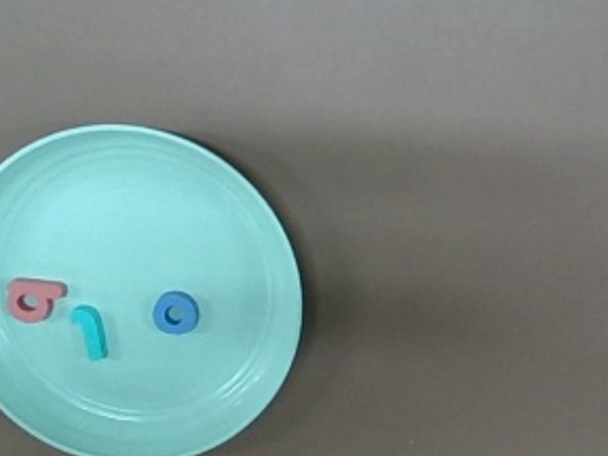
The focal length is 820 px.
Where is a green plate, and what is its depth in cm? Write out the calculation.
Position in the image: (127, 216)
Edges: (6, 413), (242, 177)
Size in the image = sqrt((242 - 6)**2 + (413 - 177)**2) = 334 px
Actual size ~ 19.5 cm
Depth = focal length * actual size / size in the image = 820 * 19.5 / 334 = 47.9 cm
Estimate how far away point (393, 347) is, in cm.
48.2
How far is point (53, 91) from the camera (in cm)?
45.7
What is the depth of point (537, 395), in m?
0.486
